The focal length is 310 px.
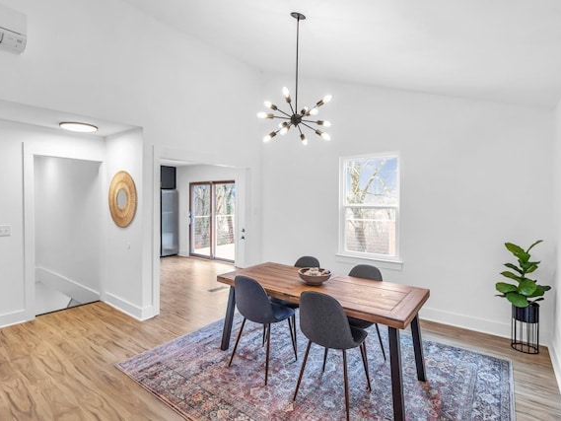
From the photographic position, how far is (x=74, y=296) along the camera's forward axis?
16.7ft

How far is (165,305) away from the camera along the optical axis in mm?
4360

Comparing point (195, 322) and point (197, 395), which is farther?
point (195, 322)

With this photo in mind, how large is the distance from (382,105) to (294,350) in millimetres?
3171

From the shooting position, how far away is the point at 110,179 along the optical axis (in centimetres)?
425

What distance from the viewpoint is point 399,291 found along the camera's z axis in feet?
8.59

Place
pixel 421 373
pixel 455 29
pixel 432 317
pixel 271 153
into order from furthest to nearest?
pixel 271 153 > pixel 432 317 > pixel 421 373 > pixel 455 29

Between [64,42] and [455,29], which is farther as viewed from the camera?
[64,42]

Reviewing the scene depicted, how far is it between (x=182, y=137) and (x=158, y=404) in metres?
3.07

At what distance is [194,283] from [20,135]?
3.25m

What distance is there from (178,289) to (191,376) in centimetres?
271

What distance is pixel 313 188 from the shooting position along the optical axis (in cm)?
482

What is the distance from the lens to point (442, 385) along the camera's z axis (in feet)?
8.22

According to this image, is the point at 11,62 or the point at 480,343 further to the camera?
the point at 480,343

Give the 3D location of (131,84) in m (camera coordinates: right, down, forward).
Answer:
(-1.69, -1.43, 3.53)

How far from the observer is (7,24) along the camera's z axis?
8.11ft

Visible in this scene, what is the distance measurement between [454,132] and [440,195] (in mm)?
738

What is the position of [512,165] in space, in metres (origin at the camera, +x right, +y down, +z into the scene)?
(2.44, -0.48, 3.28)

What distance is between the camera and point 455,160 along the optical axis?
3584 millimetres

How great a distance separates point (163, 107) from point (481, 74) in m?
3.40

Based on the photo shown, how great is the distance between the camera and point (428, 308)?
3843 mm

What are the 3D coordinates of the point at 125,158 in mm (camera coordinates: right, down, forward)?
(-1991, -671, 3986)

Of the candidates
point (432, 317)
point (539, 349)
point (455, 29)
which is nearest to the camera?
point (455, 29)
